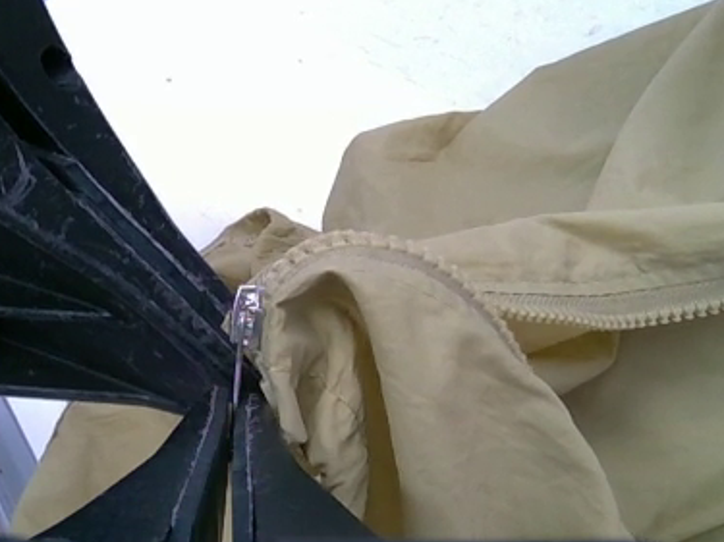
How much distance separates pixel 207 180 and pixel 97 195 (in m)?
0.308

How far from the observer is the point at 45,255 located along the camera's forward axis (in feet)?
0.472

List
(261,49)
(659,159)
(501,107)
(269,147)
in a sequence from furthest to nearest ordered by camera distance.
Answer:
(261,49) → (269,147) → (501,107) → (659,159)

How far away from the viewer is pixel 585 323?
21.3cm

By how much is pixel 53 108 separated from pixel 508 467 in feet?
0.382

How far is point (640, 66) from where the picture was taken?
1.085ft

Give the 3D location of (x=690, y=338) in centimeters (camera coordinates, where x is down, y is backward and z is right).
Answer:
(2.3, -26.6, 10.9)

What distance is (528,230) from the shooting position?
225mm

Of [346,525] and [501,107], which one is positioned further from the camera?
[501,107]

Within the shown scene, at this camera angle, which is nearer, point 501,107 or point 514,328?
point 514,328

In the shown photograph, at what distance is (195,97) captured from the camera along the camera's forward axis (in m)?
0.498

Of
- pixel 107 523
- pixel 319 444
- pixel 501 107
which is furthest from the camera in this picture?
pixel 501 107

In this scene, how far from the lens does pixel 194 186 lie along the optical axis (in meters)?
0.446

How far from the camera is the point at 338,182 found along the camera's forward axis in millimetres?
313

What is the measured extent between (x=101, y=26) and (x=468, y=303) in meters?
0.548

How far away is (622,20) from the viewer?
39.0 cm

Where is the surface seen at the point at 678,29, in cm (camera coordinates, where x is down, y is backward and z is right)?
(-9.9, -33.8, 12.9)

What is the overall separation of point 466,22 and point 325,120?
0.304 feet

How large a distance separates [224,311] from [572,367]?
138 mm

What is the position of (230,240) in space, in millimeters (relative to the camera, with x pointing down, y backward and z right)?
(-16, -395, -69)

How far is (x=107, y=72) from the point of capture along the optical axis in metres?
0.563

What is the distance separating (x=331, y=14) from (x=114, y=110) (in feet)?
0.547

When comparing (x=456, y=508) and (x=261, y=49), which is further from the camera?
(x=261, y=49)
